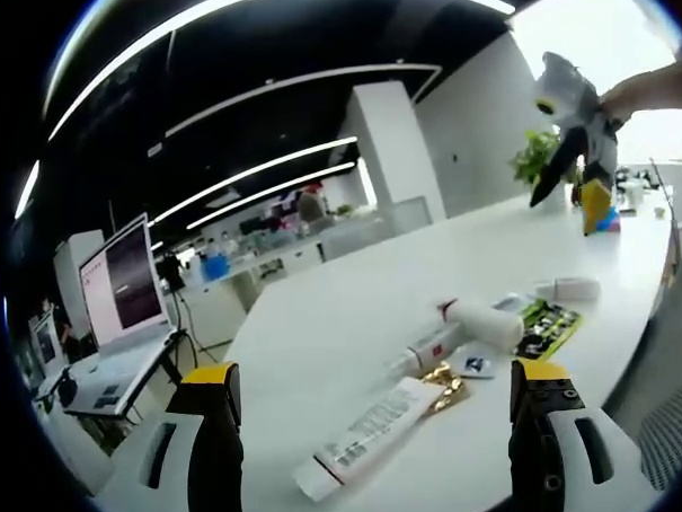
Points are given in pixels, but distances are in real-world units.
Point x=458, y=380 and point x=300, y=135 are 4.21 meters apart.
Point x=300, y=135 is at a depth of 3.71 meters.
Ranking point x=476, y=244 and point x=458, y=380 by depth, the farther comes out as point x=476, y=244.
